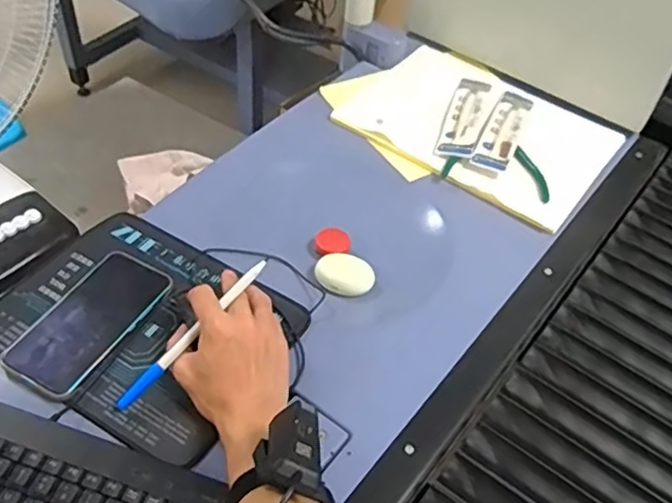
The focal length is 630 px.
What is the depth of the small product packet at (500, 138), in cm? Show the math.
Opposite edges: (518, 93), (485, 171)
Physical size parallel to the image plane ≈ 10.6 cm
Apparent size = √((518 − 485)² + (171 − 93)²) = 85 px
Distance = focal length × physical size ÷ apparent size = 630 × 10.6 ÷ 85 = 78.6 cm
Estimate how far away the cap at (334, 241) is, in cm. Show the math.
Opposite edges: (312, 242), (351, 242)
Physical size parallel to the image plane ≈ 4.4 cm
Apparent size = 351 − 312 = 39 px
Distance = focal length × physical size ÷ apparent size = 630 × 4.4 ÷ 39 = 71.1 cm
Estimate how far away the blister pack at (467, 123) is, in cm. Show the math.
Opposite edges: (474, 79), (453, 158)
Physical size parallel to the image plane ≈ 10.4 cm
Apparent size = √((474 − 453)² + (158 − 79)²) = 82 px
Distance = focal length × physical size ÷ apparent size = 630 × 10.4 ÷ 82 = 79.9 cm
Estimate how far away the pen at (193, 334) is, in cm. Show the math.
Opposite edges: (118, 409), (265, 261)
Physical size parallel to the image plane ≈ 17.7 cm
Apparent size = √((265 − 118)² + (409 − 261)²) = 209 px
Distance = focal length × physical size ÷ apparent size = 630 × 17.7 ÷ 209 = 53.4 cm
